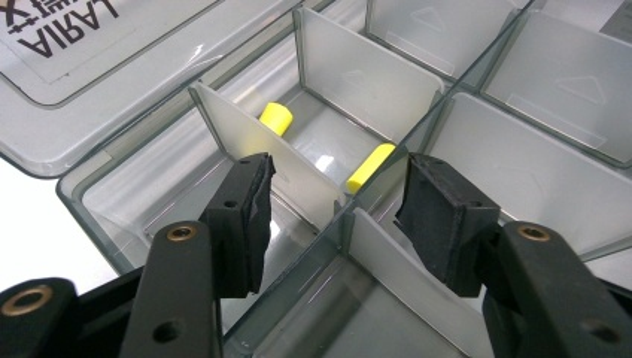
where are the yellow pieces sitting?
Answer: they're in one of the compartments of the clear plastic organizer box.
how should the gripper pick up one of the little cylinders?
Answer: pinch it gently and lift straight up
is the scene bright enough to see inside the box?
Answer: yes, it's brightly lit, with some shiny reflections on the plastic.
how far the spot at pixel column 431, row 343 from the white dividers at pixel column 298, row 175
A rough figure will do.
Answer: 7 cm
